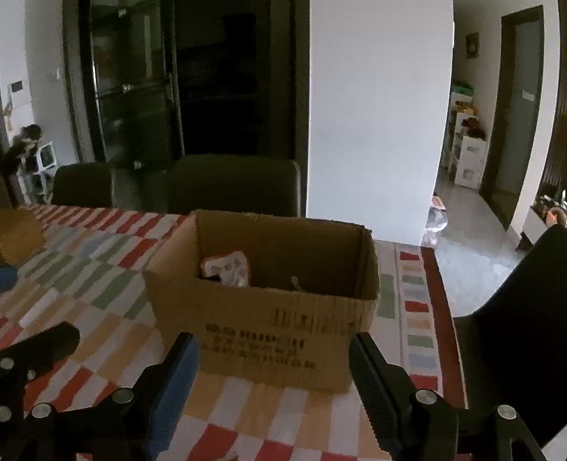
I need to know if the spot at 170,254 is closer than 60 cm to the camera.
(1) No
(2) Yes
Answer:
2
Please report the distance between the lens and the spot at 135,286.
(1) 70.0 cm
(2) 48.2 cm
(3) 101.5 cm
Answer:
2
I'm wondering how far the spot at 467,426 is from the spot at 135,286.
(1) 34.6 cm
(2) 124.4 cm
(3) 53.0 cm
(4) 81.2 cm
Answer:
3
